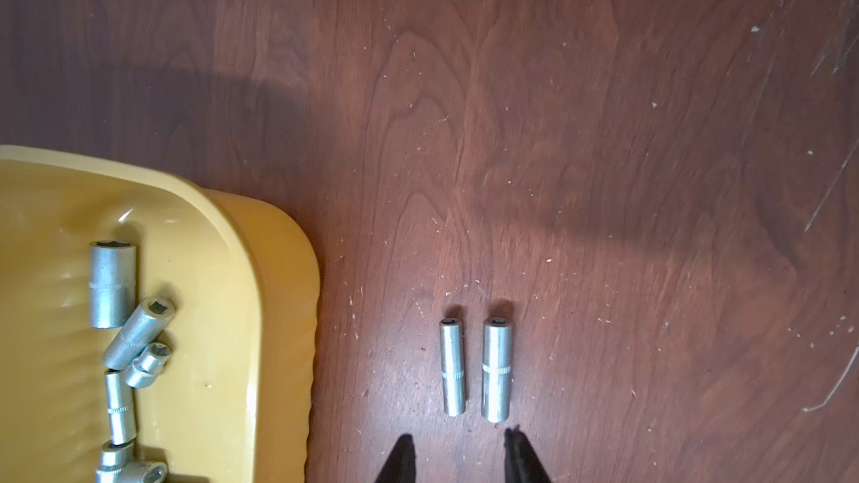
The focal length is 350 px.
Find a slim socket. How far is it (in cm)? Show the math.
Position in the image: (452, 352)
Endpoints: (449, 317), (455, 415)
Apparent size = √((455 - 449)² + (415 - 317)²) = 98 px
Actual size ≈ 4.8 cm
Depth = focal length × actual size / apparent size = 350 × 4.8 / 98 = 17.1 cm
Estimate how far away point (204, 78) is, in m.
0.19
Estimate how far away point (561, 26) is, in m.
0.16
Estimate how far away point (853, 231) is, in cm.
15.1
